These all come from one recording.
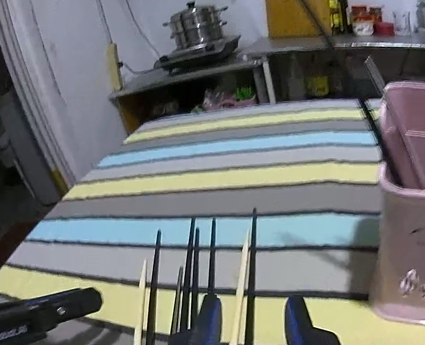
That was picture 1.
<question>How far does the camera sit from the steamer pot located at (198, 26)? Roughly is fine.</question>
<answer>About 133 centimetres.</answer>
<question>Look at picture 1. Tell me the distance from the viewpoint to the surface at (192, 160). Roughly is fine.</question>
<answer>About 50 centimetres.</answer>
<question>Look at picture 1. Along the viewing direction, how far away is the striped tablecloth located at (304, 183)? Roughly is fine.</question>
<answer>About 36 centimetres.</answer>
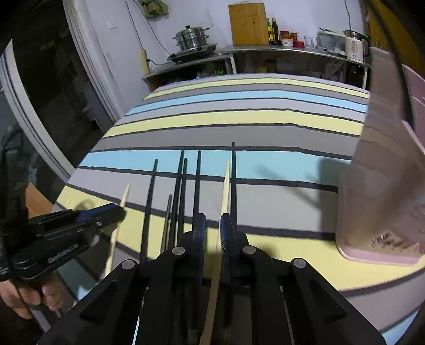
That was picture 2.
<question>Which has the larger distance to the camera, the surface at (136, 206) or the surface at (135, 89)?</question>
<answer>The surface at (135, 89).</answer>
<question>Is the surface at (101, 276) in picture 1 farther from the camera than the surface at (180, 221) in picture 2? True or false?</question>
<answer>True.</answer>
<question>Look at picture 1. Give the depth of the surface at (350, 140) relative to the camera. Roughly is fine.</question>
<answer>About 43 centimetres.</answer>
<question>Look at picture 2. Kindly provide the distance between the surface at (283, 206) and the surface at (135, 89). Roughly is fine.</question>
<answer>About 135 centimetres.</answer>
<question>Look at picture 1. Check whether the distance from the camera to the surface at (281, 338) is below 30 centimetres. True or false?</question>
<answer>True.</answer>
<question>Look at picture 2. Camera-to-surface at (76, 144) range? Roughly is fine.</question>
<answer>About 234 centimetres.</answer>
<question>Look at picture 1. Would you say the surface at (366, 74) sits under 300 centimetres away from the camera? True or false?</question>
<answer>True.</answer>
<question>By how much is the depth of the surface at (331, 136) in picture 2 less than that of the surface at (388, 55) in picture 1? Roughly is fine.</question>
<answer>115 centimetres.</answer>
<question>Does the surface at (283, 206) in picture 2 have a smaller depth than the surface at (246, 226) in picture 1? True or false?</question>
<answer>True.</answer>
